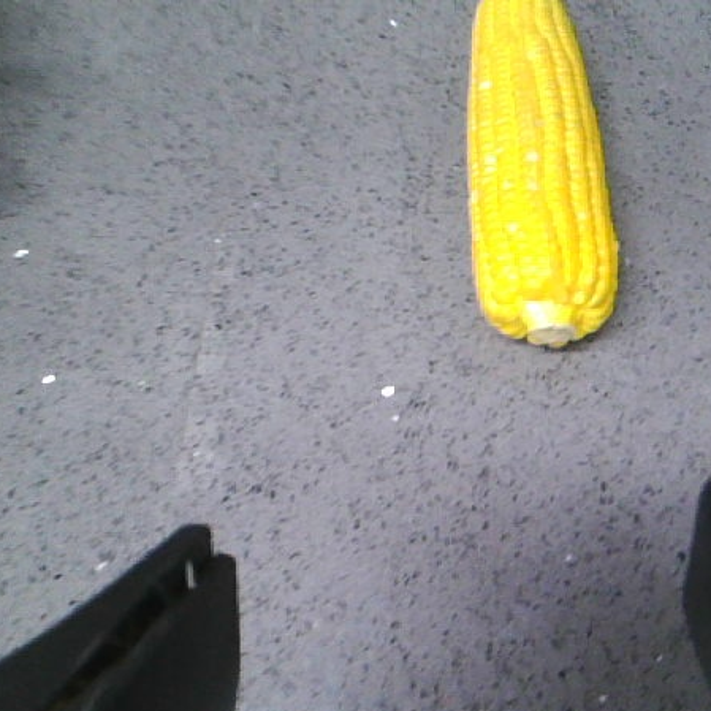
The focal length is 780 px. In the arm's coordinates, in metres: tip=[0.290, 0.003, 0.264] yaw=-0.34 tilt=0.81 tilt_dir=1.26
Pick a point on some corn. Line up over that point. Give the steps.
Corn: at (543, 230)
Spot straight below the gripper: (480, 663)
Offset right in the image ≈ 0.027 m
Offset up in the image ≈ 0.130 m
Image right, in the arm's axes = (cos(yaw), sin(yaw)) = (cos(-0.34), sin(-0.34)) = (0.943, -0.333)
Image up, in the arm's axes = (-sin(yaw), cos(yaw)) = (0.333, 0.943)
Move = offset right × image right + offset up × image up = 0.027 × (0.943, -0.333) + 0.130 × (0.333, 0.943) = (0.069, 0.114) m
Goal = tip + move = (0.290, 0.003) + (0.069, 0.114) = (0.359, 0.117) m
Distance to move = √(0.069² + 0.114²) = 0.133 m
Lined up to begin with (within 0.02 m)? 0.133 ≥ 0.02, so no
